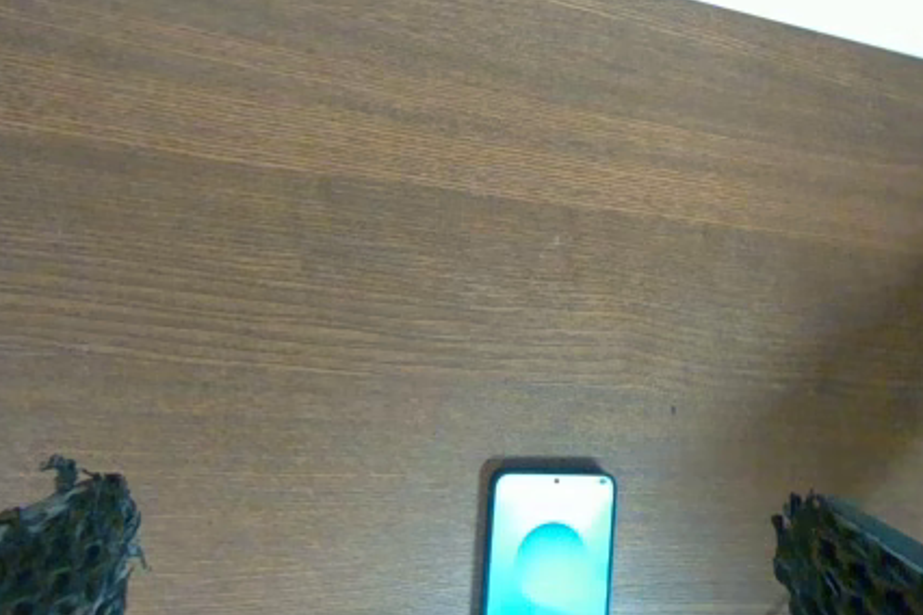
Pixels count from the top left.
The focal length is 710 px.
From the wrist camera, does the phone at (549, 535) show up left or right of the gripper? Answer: right
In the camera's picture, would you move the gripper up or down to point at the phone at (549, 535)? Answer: down
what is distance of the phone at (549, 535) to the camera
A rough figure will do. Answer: 39 cm
